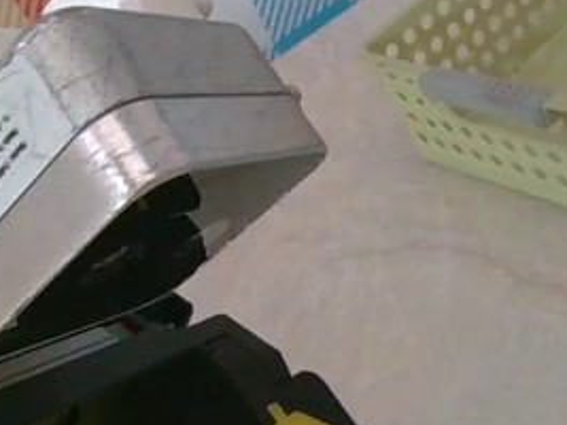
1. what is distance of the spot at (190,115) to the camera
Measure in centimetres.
~10 centimeters
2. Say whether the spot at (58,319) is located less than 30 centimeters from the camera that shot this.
Yes
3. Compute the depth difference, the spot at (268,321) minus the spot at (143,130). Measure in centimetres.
~36 centimeters
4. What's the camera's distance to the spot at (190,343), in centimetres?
~16 centimeters
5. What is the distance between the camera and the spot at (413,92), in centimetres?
~45 centimeters
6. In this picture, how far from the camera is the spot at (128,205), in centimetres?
~9 centimeters
